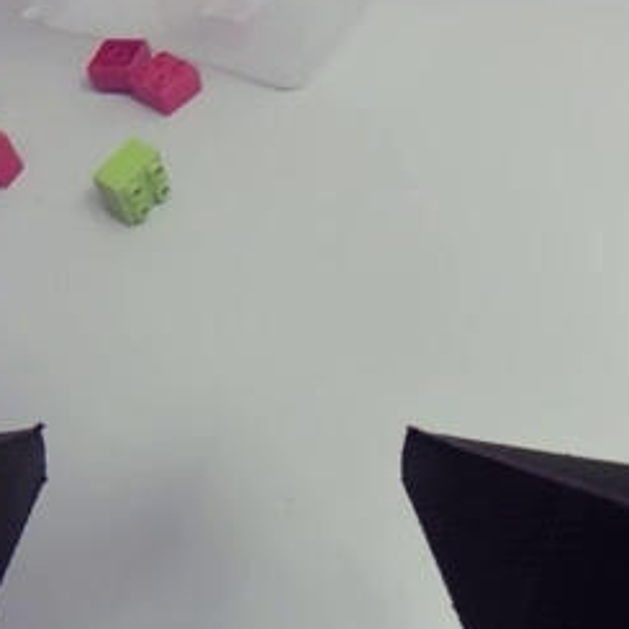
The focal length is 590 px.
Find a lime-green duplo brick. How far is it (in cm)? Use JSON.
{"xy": [132, 178], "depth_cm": 28.3}
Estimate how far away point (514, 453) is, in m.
0.07
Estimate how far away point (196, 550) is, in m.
0.22
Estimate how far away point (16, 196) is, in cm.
32.8
